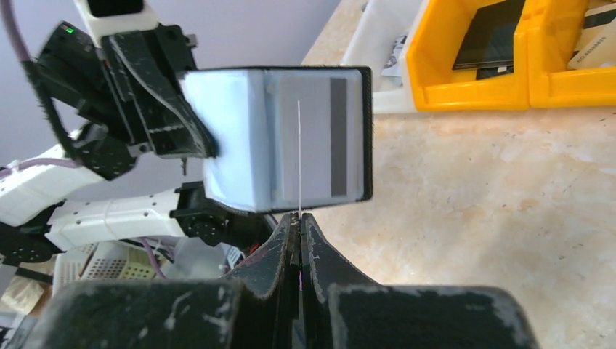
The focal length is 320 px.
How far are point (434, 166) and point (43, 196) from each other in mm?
492

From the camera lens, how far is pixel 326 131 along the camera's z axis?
0.653 ft

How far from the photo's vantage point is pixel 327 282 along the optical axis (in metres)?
0.072

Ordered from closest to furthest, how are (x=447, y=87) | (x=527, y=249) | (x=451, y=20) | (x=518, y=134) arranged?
(x=527, y=249) → (x=518, y=134) → (x=447, y=87) → (x=451, y=20)

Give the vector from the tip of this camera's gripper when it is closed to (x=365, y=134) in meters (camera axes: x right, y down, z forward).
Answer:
(0.042, -0.048, 0.061)

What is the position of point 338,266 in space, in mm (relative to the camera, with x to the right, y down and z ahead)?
(8, 24, 85)

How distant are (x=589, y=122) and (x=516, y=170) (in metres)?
0.067

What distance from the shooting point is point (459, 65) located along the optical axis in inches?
15.04

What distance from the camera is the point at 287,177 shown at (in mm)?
201

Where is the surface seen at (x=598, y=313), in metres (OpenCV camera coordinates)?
(0.202, 0.095, 0.217)

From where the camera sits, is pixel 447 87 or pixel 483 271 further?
pixel 447 87

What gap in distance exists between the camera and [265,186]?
0.204 meters

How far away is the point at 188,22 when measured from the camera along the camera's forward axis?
25.99 inches

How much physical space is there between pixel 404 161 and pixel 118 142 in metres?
0.335

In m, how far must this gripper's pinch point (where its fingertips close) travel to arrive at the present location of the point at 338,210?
0.305

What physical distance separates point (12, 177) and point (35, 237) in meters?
0.108

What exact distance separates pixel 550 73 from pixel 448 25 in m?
0.153

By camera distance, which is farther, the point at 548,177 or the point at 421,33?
the point at 421,33

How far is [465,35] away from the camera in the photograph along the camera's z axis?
1.284 feet

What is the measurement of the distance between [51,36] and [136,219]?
27.0cm

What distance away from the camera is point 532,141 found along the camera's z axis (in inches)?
11.55

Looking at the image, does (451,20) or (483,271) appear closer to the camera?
(483,271)

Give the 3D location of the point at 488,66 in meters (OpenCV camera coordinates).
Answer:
(0.205, -0.125, 0.353)

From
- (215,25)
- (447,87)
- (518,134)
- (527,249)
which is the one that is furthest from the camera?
(215,25)

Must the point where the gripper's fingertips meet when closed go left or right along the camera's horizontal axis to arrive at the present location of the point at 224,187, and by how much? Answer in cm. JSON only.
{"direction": "left", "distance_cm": 5.5}

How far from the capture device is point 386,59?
1.595 ft

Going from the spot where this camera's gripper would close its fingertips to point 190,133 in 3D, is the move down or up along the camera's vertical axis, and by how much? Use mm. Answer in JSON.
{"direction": "up", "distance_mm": 51}
